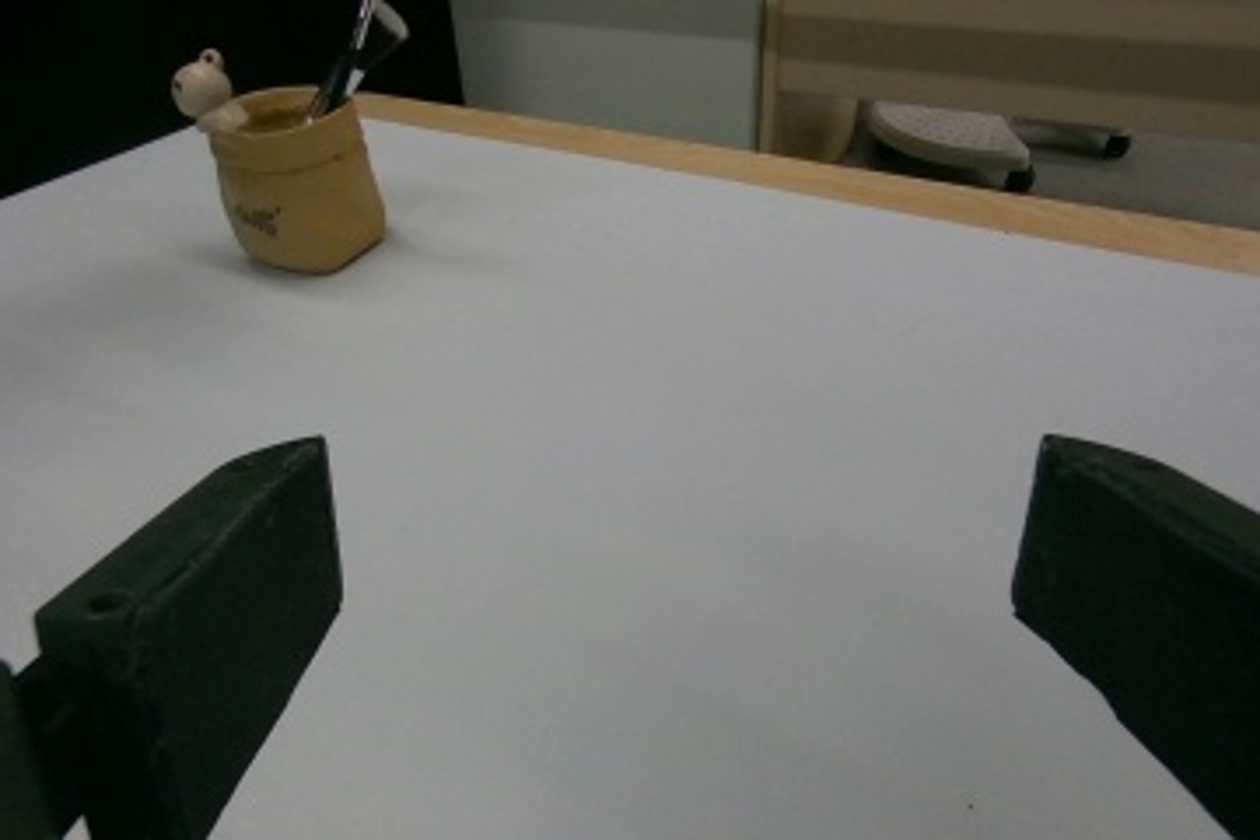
Determine the physical width of the small tan pouch-shaped cup.
=> Close to 0.076 m.
